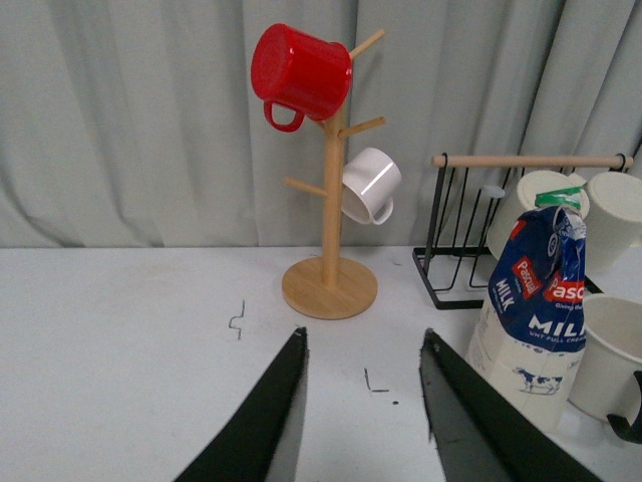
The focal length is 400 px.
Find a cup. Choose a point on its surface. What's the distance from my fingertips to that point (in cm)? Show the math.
Where the fingertips would meet: at (356, 331), depth ≈ 10.2 cm
Cup: at (371, 176), depth ≈ 47.1 cm
Forward = object depth − fingertip depth = 47.1 − 10.2 = 36.9 cm
Right of the fingertips ≈ 5.1 cm
Down from the fingertips ≈ -10.5 cm
Distance = √(forward² + right² + down²) = √(36.9² + 5.1² + (-10.5)²) = 38.7 cm
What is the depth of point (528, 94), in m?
0.513
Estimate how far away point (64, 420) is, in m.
0.369
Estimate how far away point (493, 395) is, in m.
0.075
